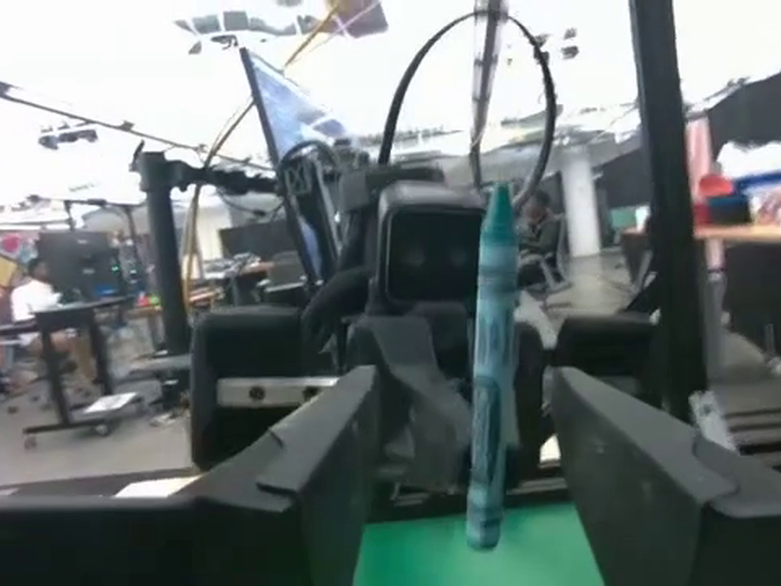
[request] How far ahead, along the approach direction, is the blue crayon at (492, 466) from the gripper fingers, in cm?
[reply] 0.7 centimeters
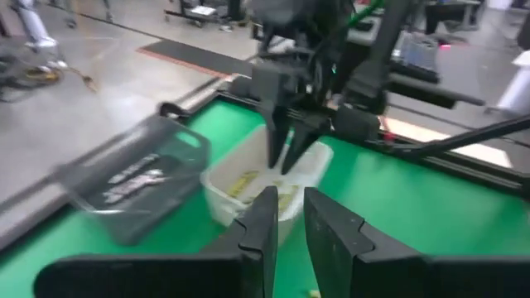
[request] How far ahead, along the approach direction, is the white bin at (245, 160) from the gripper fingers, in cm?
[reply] 34.9 centimeters
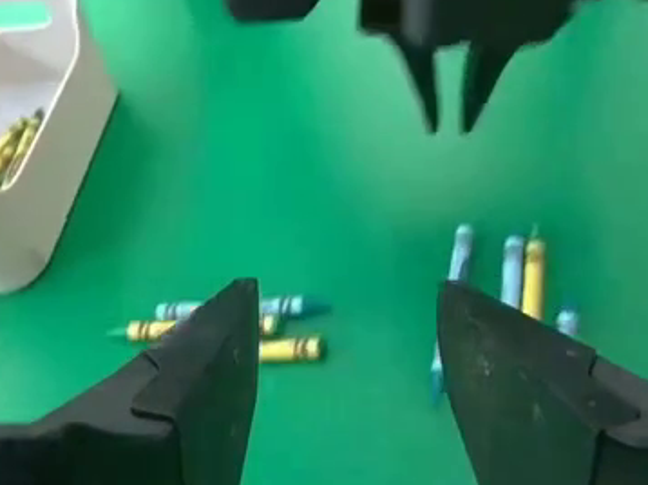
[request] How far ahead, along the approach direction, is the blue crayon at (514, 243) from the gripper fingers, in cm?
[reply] 16.9 centimeters
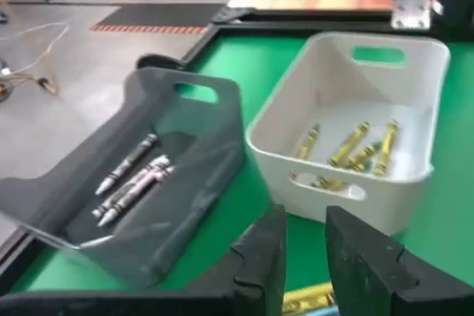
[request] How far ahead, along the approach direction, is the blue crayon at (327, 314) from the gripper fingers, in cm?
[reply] 8.9 centimeters
